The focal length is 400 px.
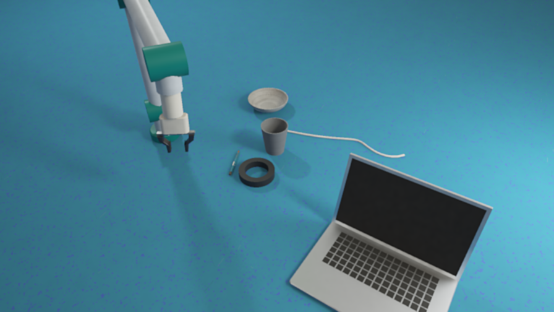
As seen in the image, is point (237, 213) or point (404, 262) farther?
point (237, 213)

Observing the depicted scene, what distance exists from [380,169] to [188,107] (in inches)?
34.36

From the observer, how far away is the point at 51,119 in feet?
4.942

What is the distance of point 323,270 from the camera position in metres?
0.982

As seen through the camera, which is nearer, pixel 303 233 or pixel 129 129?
pixel 303 233

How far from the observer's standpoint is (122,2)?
3.634ft

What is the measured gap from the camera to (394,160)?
1.315 meters

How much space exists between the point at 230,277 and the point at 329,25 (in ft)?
5.306

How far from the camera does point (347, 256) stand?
3.317 ft

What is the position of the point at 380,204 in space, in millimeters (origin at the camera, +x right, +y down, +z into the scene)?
(264, 124, 1007)

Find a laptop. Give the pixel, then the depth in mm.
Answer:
[391,244], 1023 mm

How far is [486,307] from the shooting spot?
3.006ft

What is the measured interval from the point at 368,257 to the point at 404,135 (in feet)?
1.858

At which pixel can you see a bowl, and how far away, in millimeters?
(268, 99), 1592 millimeters

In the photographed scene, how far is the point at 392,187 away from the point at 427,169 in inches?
14.27

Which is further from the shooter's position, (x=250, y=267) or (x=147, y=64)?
(x=250, y=267)

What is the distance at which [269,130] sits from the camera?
4.415 ft

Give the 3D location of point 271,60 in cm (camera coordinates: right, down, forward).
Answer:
(-2.8, -45.0, 186.5)

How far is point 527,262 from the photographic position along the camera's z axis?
3.308ft
